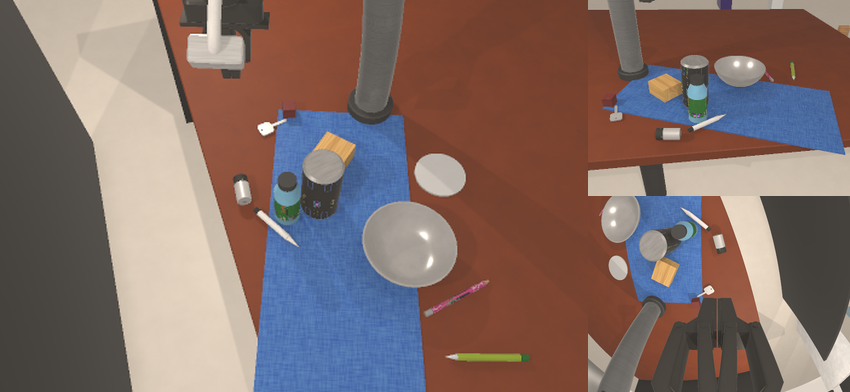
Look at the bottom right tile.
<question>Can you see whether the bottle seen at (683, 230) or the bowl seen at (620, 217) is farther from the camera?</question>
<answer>The bowl</answer>
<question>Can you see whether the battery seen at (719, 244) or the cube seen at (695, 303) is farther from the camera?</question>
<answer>The cube</answer>
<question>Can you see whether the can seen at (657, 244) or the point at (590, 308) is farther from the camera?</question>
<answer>The point at (590, 308)</answer>
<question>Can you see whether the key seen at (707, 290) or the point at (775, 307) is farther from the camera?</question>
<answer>The point at (775, 307)</answer>
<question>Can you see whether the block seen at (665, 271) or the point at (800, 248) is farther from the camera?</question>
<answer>The point at (800, 248)</answer>
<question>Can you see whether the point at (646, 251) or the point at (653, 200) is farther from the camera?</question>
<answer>The point at (653, 200)</answer>
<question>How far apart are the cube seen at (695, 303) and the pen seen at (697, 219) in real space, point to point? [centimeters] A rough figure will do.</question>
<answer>25 cm</answer>
